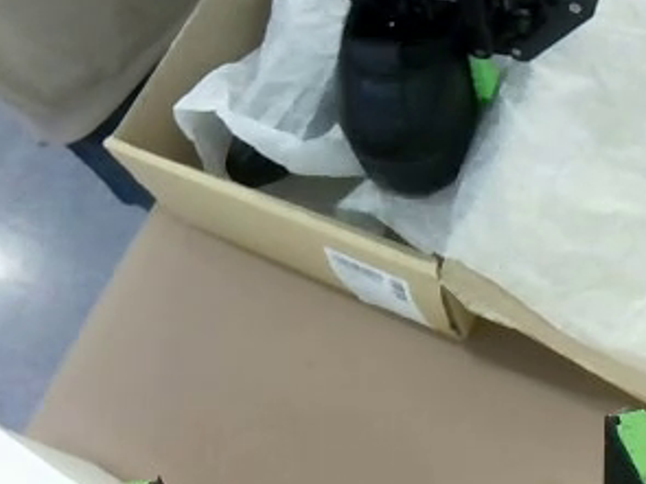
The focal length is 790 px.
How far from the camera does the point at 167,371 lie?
0.52 m

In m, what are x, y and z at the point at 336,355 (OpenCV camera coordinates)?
(0.008, 0.071, 0.491)

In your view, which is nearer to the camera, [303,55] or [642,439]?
[642,439]

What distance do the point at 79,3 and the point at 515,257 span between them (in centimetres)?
45.8

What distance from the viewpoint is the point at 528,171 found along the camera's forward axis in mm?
378

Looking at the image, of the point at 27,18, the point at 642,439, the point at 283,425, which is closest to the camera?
the point at 642,439

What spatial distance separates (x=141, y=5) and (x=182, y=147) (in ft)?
0.87

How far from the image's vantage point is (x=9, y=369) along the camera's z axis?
1.66 m

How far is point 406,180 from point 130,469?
268 millimetres

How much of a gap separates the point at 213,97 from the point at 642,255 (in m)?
0.25

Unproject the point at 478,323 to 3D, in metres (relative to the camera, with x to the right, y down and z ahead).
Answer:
(0.094, 0.050, 0.475)

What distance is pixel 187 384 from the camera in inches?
20.06

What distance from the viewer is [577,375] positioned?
450mm

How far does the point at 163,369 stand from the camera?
0.52m

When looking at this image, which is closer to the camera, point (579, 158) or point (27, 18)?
point (579, 158)

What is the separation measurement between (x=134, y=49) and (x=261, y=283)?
0.32 meters

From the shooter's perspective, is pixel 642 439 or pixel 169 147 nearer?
pixel 642 439

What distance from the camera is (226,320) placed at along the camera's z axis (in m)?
0.52

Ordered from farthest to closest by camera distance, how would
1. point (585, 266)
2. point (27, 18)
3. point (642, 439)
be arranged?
1. point (27, 18)
2. point (585, 266)
3. point (642, 439)

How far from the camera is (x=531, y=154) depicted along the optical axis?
0.38 meters

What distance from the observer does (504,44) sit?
0.34 metres

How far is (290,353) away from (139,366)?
10.7 centimetres

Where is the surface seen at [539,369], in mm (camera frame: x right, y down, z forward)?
(128, 76, 456)
